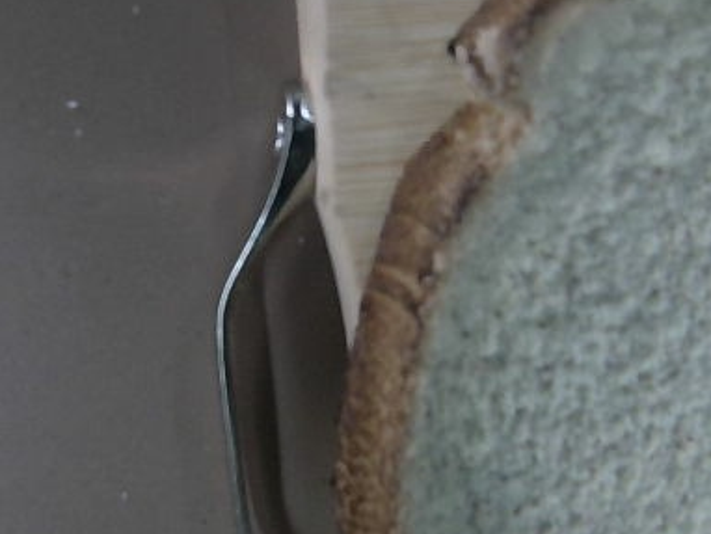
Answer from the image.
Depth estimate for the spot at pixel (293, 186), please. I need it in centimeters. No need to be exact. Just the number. 14
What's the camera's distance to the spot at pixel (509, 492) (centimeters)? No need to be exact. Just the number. 13
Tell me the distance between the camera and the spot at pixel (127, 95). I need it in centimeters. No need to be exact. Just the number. 14
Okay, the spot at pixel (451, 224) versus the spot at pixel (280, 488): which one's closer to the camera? spot at pixel (451, 224)
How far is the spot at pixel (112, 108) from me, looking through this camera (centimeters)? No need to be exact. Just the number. 14
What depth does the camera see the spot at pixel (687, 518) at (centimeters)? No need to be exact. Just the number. 14
